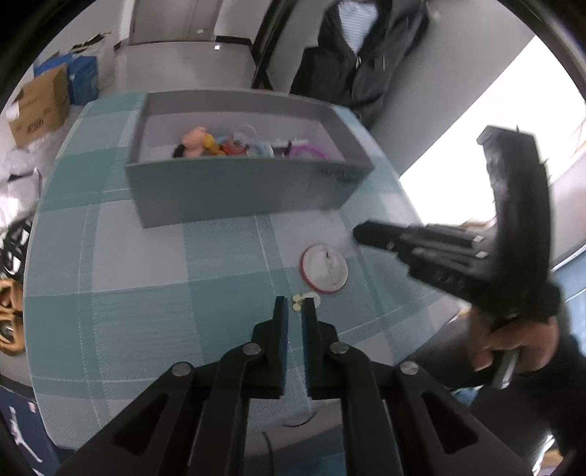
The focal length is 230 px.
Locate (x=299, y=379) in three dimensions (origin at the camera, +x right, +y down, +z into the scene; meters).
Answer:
(0.005, 0.087, 0.134)

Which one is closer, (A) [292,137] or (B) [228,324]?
(B) [228,324]

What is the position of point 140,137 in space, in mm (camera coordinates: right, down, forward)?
(-110, -81, 121)

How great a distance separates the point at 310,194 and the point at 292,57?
1.032 metres

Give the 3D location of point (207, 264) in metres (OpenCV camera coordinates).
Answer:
(-0.059, 0.011, 0.150)

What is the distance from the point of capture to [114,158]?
152mm

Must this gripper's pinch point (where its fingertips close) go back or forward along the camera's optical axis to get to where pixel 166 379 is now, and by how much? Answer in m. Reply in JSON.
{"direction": "back", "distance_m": 0.072}

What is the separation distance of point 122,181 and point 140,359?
144mm

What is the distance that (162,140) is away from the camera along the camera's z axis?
17.1 centimetres

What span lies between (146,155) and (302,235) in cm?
16.6

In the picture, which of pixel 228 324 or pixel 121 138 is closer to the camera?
pixel 228 324

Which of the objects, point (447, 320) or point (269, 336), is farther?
point (447, 320)

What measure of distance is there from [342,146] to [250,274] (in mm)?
147

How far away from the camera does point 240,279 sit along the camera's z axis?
0.154 m

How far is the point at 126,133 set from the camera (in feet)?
0.554

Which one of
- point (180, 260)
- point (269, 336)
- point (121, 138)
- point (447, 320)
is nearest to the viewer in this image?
point (269, 336)

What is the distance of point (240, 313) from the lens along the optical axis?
0.144m

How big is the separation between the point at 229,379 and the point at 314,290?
11.6 centimetres

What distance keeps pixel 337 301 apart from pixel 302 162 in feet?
0.353

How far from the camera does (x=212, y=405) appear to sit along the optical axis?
0.050 meters

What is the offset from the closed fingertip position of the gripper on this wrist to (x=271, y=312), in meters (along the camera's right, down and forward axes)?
(-0.015, 0.008, 0.021)

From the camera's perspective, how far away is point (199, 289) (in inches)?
5.53

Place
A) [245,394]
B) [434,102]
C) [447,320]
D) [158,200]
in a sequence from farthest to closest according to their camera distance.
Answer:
[434,102] > [447,320] > [158,200] > [245,394]

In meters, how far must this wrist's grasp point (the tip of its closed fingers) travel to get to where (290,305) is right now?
0.030

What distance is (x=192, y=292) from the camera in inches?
5.41

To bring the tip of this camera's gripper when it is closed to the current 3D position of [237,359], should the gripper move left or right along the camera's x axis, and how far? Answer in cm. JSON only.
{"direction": "left", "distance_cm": 1.9}

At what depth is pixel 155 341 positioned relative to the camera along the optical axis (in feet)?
0.373
